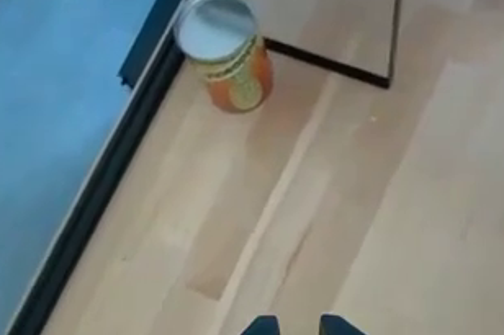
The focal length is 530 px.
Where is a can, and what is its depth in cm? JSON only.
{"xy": [216, 26], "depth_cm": 43.3}
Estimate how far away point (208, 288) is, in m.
0.486
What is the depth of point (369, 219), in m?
0.469
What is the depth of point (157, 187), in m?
0.518
